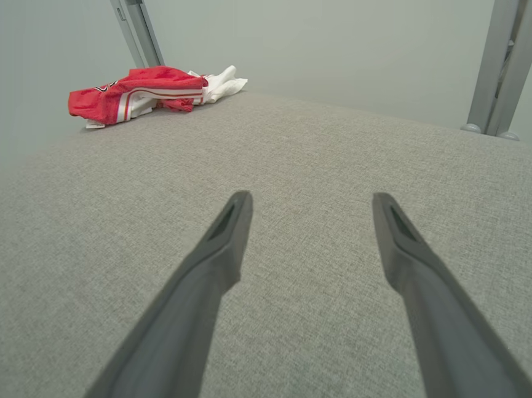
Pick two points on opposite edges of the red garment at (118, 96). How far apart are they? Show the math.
True size ≈ 20.1 cm
Opposite edges: (67, 105), (206, 82)
Apparent size = √((206 - 67)² + (105 - 82)²) = 141 px
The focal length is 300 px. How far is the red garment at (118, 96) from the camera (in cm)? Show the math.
Distance from the camera = focal length · true size / apparent size = 300 · 20.1 / 141 = 42.8 cm
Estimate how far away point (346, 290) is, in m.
0.18
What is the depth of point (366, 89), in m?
0.69
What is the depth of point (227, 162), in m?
0.31
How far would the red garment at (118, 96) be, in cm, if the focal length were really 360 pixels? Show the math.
Distance from the camera = focal length · true size / apparent size = 360 · 20.1 / 141 = 51.3 cm
